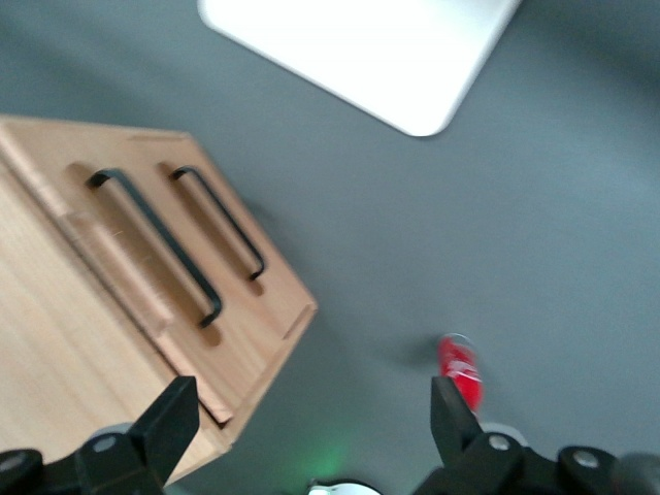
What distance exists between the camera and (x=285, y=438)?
0.723 metres

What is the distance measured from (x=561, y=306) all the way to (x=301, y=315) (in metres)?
0.374

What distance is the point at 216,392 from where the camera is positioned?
12.99 inches

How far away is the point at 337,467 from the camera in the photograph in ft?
2.347

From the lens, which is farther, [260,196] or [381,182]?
[260,196]

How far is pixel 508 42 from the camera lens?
1.640 ft

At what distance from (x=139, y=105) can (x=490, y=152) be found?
532 millimetres

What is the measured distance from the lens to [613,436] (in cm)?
59.9

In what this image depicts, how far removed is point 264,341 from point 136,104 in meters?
0.441

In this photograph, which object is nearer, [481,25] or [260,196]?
[481,25]

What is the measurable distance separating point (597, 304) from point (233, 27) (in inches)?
25.58

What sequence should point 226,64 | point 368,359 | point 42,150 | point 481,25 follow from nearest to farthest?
1. point 42,150
2. point 481,25
3. point 226,64
4. point 368,359

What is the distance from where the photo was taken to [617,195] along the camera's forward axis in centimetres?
51.8

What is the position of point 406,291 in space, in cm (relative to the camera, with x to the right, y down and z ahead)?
(11.0, 6.7, 60.8)

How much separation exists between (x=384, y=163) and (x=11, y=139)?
416 mm

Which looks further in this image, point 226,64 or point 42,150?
point 226,64

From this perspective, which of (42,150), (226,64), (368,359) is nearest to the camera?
(42,150)

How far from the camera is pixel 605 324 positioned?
1.841ft

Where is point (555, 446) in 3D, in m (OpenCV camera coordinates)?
(0.348, 0.313, 0.621)

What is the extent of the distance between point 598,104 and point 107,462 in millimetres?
606

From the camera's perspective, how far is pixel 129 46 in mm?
600

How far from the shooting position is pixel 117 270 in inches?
12.44

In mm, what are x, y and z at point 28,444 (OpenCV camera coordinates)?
(-274, 176, 352)
